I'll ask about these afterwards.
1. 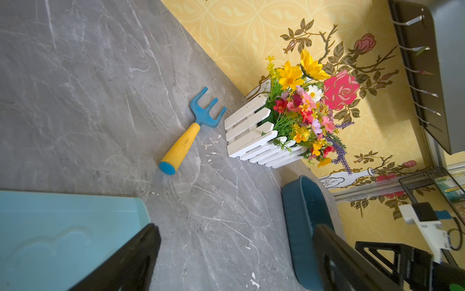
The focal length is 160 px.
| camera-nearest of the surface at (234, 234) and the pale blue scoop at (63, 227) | The pale blue scoop at (63, 227). |
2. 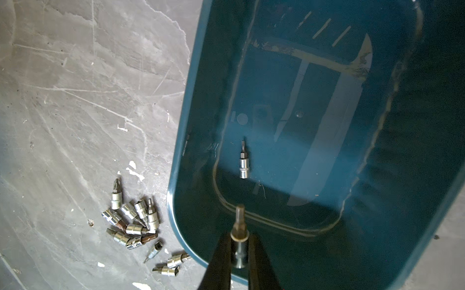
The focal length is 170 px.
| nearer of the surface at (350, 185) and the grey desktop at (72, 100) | The surface at (350, 185). |
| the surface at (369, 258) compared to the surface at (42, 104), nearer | The surface at (369, 258). |
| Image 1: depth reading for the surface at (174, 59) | 34.8 cm. |
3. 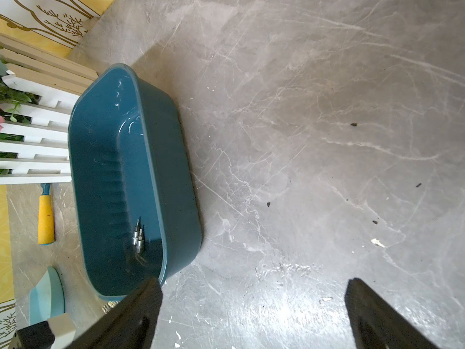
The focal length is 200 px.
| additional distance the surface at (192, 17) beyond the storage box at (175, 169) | 3.6 cm. |
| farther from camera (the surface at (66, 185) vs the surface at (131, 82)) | The surface at (66, 185). |
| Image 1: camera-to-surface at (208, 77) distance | 41.5 cm. |
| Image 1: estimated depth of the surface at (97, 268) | 6.5 cm. |
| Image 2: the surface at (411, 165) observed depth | 10.7 cm. |
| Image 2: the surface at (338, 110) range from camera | 15.0 cm. |
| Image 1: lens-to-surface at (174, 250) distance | 20.6 cm. |
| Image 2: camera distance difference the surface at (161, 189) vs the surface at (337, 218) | 3.9 cm. |
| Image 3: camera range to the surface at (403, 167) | 14.7 cm. |
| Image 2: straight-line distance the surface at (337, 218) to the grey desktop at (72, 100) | 31.3 cm. |
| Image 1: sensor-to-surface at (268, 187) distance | 41.8 cm. |
